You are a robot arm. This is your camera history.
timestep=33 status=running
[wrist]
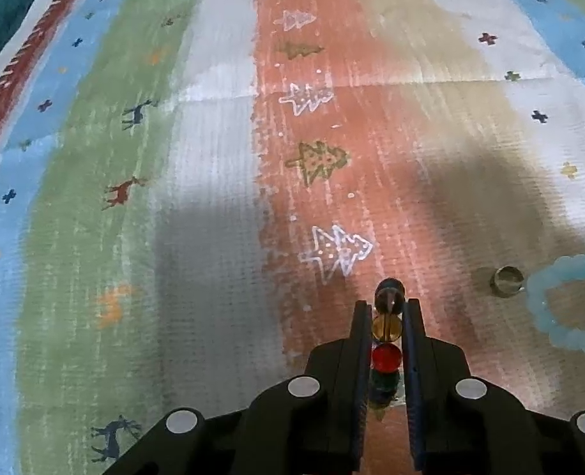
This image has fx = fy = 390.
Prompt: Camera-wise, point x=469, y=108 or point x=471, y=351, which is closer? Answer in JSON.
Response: {"answer": "point x=471, y=351"}

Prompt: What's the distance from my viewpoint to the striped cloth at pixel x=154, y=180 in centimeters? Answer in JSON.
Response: {"answer_cm": 26.8}

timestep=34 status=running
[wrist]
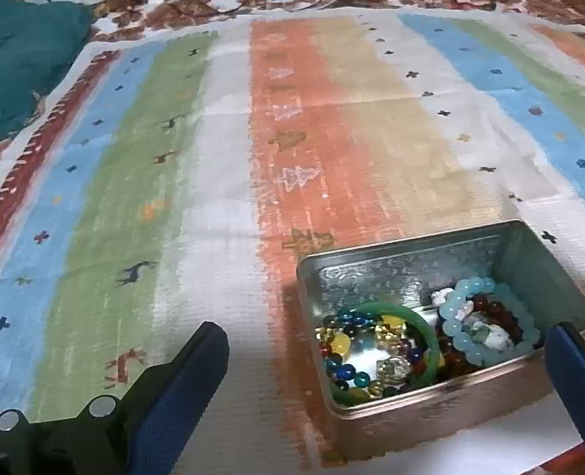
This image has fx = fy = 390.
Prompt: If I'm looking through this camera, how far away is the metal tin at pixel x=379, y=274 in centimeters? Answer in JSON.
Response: {"answer_cm": 22.5}

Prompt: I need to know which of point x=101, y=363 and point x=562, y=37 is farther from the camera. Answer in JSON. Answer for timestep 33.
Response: {"answer": "point x=562, y=37"}

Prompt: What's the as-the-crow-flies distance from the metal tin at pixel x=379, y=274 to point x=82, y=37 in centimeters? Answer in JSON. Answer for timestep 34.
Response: {"answer_cm": 92.8}

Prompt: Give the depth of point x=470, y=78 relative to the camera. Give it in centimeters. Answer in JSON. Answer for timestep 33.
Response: {"answer_cm": 29.9}

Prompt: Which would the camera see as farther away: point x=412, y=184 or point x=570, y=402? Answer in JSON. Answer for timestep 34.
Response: {"answer": "point x=412, y=184"}

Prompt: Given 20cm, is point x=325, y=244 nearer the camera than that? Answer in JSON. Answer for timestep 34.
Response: {"answer": false}

